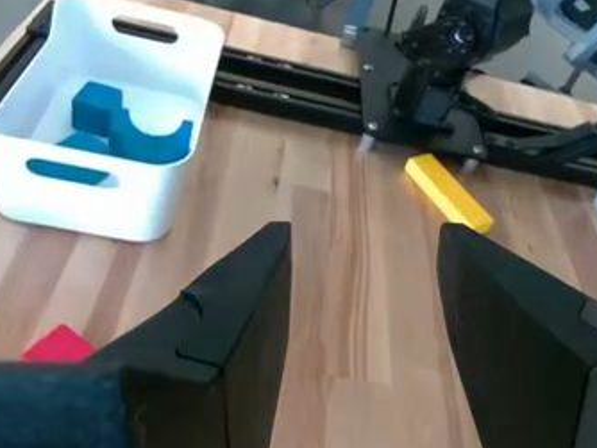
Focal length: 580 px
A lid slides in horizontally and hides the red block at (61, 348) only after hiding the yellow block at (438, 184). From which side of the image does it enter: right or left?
right

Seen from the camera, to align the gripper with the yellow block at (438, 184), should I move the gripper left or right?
right

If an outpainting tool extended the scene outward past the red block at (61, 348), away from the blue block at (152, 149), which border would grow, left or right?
left

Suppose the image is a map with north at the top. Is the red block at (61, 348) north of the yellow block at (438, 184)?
no

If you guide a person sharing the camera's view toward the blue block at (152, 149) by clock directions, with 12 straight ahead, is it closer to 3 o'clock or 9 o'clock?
9 o'clock

